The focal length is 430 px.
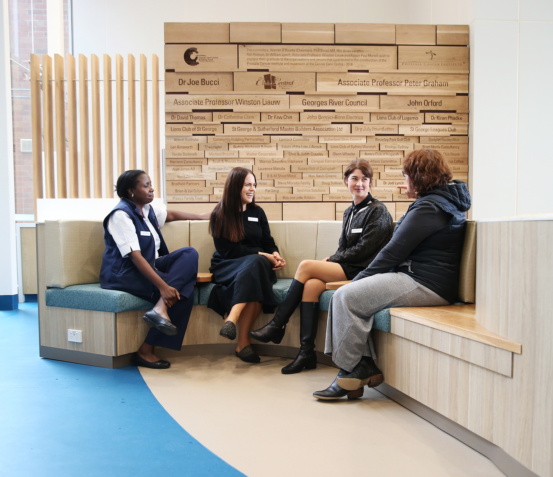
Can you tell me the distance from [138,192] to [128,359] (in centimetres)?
113

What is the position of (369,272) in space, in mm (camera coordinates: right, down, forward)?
(499, 185, 2314)

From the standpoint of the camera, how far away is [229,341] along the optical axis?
309cm

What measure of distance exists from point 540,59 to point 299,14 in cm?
285

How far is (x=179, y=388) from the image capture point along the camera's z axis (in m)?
2.39

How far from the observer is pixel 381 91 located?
4105 mm

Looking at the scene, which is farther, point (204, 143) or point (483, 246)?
point (204, 143)

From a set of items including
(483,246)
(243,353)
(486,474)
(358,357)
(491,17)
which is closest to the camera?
(486,474)

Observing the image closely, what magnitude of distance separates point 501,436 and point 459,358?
31 centimetres

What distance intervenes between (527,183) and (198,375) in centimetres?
337

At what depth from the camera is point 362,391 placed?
2.24m

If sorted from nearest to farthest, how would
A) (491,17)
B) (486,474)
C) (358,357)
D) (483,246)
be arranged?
(486,474)
(483,246)
(358,357)
(491,17)

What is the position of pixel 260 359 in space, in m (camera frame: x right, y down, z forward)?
(-0.11, 0.83, 2.95)

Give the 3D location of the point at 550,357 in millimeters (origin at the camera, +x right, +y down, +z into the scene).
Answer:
(824, 358, 1294)

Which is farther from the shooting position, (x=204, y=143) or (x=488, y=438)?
(x=204, y=143)

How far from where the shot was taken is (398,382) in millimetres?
2127

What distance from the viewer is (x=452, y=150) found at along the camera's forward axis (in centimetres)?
411

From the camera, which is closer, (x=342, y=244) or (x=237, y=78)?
(x=342, y=244)

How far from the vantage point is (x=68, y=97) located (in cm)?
474

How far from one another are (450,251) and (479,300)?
440mm

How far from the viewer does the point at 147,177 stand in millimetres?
3027

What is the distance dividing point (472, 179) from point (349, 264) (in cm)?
191

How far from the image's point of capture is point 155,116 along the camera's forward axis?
477cm
